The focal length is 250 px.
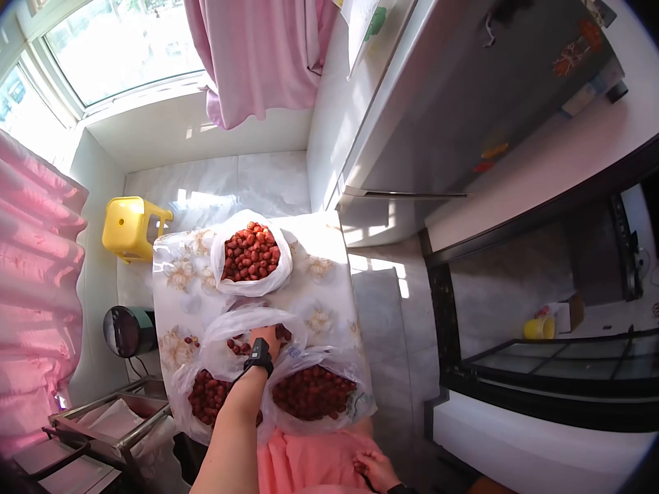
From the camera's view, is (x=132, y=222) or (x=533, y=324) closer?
(x=132, y=222)

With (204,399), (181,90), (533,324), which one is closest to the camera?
(204,399)

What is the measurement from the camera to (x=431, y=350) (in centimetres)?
124.4

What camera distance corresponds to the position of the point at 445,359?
1.242 metres

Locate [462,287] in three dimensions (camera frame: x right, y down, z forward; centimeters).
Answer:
(80.1, 24.6, 135.7)

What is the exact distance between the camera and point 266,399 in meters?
0.532

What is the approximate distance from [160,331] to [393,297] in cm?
107.9

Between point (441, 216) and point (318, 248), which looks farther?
point (441, 216)

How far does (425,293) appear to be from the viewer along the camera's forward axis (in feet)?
4.276

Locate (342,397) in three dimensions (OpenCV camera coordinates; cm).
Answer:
(3.9, 42.2, 61.6)

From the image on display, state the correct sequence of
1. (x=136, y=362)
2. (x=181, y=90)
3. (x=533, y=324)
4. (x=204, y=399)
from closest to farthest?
(x=204, y=399) → (x=181, y=90) → (x=136, y=362) → (x=533, y=324)

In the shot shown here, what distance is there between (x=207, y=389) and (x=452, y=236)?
1.150m

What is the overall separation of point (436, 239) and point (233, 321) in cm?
107.5

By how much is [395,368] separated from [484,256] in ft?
2.956

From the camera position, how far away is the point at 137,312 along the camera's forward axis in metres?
0.847

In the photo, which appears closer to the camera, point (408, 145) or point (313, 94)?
point (313, 94)

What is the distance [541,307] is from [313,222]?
1.926m

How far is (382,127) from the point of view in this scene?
3.953 feet

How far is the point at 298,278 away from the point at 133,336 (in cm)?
83.4

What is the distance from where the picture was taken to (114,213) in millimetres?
837

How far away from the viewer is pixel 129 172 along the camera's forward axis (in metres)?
1.145

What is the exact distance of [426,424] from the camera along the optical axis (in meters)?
1.106

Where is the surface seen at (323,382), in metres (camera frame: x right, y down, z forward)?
(-0.015, 0.363, 0.604)
